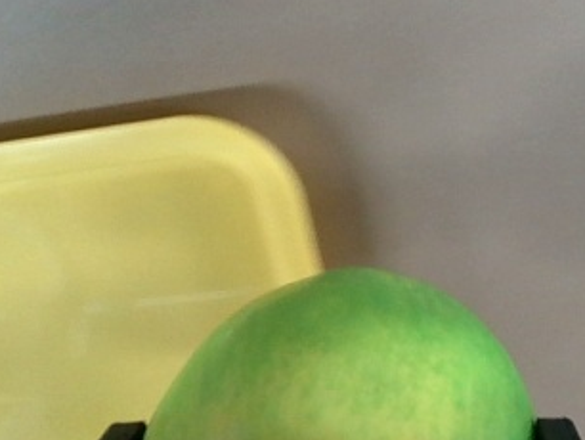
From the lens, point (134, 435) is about 152 millimeters away.
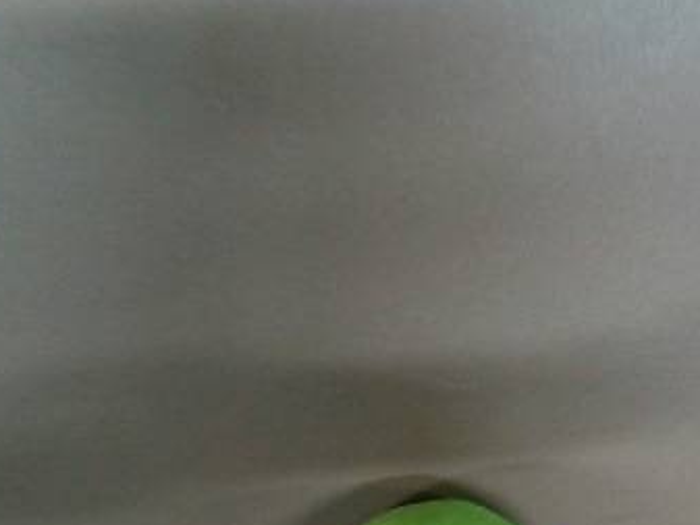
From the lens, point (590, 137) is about 218 millimeters away.
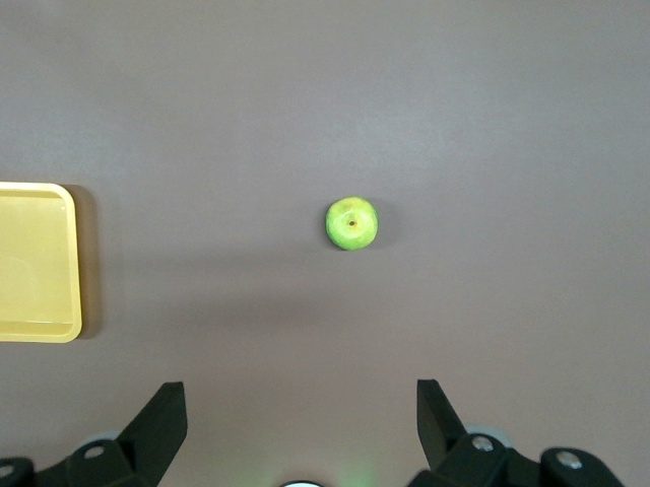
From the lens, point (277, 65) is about 607 millimeters away.
